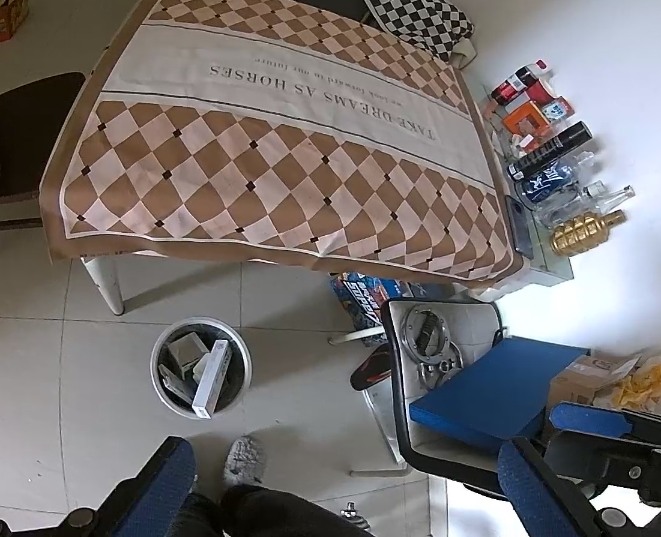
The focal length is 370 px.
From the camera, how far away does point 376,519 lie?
1.110 meters

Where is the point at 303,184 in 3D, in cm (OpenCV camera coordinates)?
(-4.1, -12.9, 55.1)

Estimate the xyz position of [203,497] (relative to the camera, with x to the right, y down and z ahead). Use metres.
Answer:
(-0.360, 0.607, 0.820)

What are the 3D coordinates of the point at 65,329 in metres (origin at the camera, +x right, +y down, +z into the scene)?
(-0.827, 0.150, 0.921)

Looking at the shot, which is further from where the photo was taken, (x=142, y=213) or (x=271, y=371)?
(x=271, y=371)

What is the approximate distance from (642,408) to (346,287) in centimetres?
101.4

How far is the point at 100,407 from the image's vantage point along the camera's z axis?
0.889m

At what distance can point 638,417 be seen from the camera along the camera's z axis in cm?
15.4

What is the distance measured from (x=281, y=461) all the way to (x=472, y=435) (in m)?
0.679

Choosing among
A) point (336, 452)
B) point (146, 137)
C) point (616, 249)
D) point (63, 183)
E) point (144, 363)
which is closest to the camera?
point (63, 183)

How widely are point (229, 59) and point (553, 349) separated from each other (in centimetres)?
103.7

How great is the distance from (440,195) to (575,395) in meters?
0.475

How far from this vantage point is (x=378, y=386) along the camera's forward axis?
130.5 centimetres

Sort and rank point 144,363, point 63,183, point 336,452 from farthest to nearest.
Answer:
point 336,452 > point 144,363 > point 63,183

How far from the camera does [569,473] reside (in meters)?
0.106

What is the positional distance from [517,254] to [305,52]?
2.091ft

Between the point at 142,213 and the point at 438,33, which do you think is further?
the point at 438,33

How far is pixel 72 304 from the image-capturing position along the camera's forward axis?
3.144 feet

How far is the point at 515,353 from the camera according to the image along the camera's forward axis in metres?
0.917

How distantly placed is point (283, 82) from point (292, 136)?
0.467 feet

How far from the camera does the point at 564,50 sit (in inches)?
34.35

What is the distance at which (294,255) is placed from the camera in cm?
61.7
